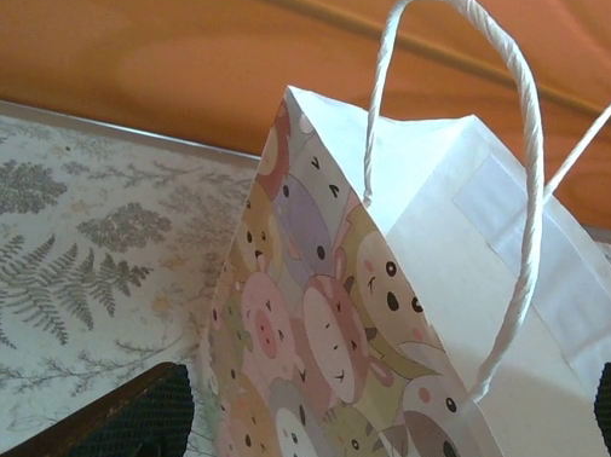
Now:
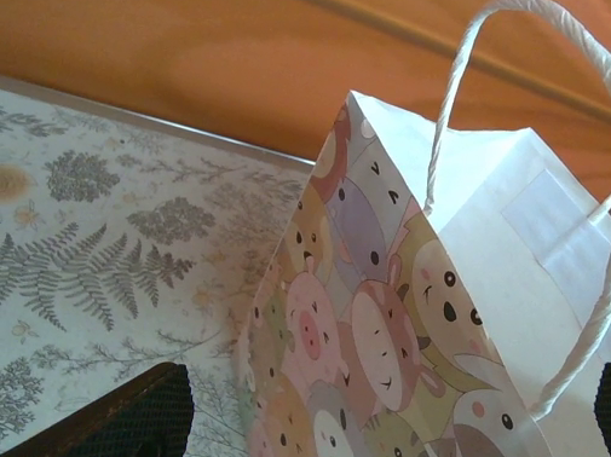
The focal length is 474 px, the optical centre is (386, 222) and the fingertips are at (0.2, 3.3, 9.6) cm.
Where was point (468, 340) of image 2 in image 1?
[410, 328]
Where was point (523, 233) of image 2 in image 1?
[474, 220]
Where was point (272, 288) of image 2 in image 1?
[228, 289]
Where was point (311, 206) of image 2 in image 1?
[259, 204]
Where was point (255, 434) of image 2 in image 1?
[222, 437]
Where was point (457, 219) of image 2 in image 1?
[411, 209]
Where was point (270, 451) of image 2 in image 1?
[236, 453]
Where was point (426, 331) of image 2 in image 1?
[372, 322]
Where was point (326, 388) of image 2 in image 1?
[284, 386]
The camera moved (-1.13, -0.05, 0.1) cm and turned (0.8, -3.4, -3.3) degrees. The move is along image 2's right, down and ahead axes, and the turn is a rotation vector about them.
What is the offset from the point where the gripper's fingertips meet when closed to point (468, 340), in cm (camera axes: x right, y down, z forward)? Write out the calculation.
Match in image 1: (410, 328)
Lens distortion: small
Corrected for the turn = (410, 328) rotated by (-0.8, 3.4, 3.3) degrees = (432, 337)
Disparity in x = 432 - 468 = -36 px
Pixels from centre = 432 - 386 = 46 px
Depth = (focal length * move right - pixels from centre * move ahead) / disparity = (474 * (-1.13) - 46 * 0.1) / (-36) = (-535.62 - 4.6) / (-36) = -540.22 / (-36) = 15.0 cm
Right of the camera = (x - centre x) * depth / focal length = (468 - 386) * 15.0 / 474 = 2.6 cm
Down from the camera = (y - centre y) * depth / focal length = (340 - 222) * 15.0 / 474 = 3.7 cm
Offset = (right, down, depth) - fingertips = (2.6, 3.7, 15.0) - (0.2, 3.3, 9.6) = (2.4, 0.4, 5.4) cm
Between the fingers? no
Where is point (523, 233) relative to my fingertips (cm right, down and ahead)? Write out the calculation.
Match in image 1: (474, 220)
Lens distortion: small
Corrected for the turn = (474, 220) rotated by (-0.8, 3.4, 3.3) degrees = (503, 233)
Disparity in x = 503 - 523 = -20 px
Pixels from centre = 503 - 386 = 117 px
Depth = (focal length * move right - pixels from centre * move ahead) / disparity = (474 * (-1.13) - 117 * 0.1) / (-20) = (-535.62 - 11.7) / (-20) = -547.32 / (-20) = 27.4 cm
Right of the camera = (x - centre x) * depth / focal length = (523 - 386) * 27.4 / 474 = 7.9 cm
Down from the camera = (y - centre y) * depth / focal length = (233 - 222) * 27.4 / 474 = 0.6 cm
Offset = (right, down, depth) - fingertips = (7.9, 0.6, 27.4) - (0.2, 3.3, 9.6) = (7.7, -2.7, 17.8) cm
Between the fingers? no
